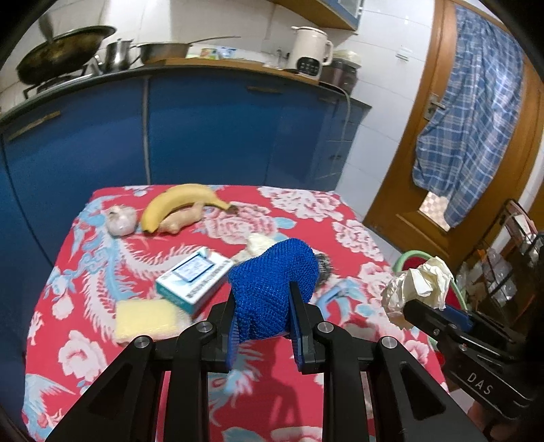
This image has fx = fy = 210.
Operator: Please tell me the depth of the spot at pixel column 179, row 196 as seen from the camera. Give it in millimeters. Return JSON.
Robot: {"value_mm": 323}
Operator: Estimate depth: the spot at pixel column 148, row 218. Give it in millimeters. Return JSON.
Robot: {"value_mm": 272}
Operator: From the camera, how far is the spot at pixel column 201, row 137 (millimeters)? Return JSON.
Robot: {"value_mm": 531}
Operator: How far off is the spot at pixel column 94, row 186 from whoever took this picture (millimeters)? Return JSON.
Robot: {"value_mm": 378}
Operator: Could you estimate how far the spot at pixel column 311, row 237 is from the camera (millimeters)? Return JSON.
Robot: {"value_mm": 347}
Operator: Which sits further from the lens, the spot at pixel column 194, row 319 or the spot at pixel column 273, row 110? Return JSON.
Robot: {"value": "spot at pixel column 273, row 110"}
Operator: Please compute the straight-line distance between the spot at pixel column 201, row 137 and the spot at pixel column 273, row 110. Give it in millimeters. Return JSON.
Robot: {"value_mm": 278}
